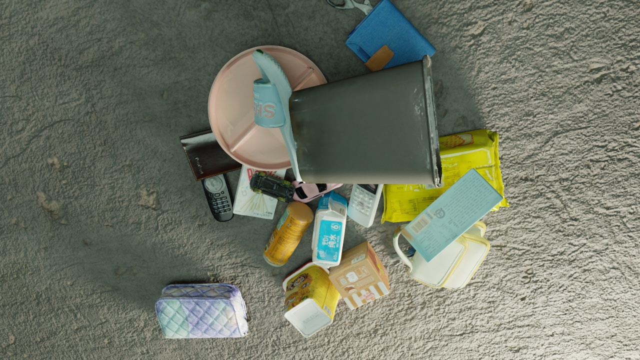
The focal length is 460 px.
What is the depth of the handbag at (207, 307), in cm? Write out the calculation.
Endpoints: (155, 311), (246, 311)
Physical size ~ 20.7 cm
Apparent size = 246 - 155 = 91 px
Depth = focal length * physical size / apparent size = 460 * 20.7 / 91 = 104.6 cm
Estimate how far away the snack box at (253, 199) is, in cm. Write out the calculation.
Endpoints: (270, 170), (260, 218)
Physical size ~ 9.8 cm
Apparent size = sqrt((270 - 260)**2 + (218 - 170)**2) = 49 px
Depth = focal length * physical size / apparent size = 460 * 9.8 / 49 = 92.0 cm
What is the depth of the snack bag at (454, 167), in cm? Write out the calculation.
Endpoints: (382, 189), (501, 174)
Physical size ~ 22.9 cm
Apparent size = sqrt((501 - 382)**2 + (189 - 174)**2) = 120 px
Depth = focal length * physical size / apparent size = 460 * 22.9 / 120 = 87.8 cm
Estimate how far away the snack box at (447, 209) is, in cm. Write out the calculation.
Endpoints: (413, 247), (488, 182)
Physical size ~ 17.6 cm
Apparent size = sqrt((488 - 413)**2 + (247 - 182)**2) = 99 px
Depth = focal length * physical size / apparent size = 460 * 17.6 / 99 = 81.8 cm
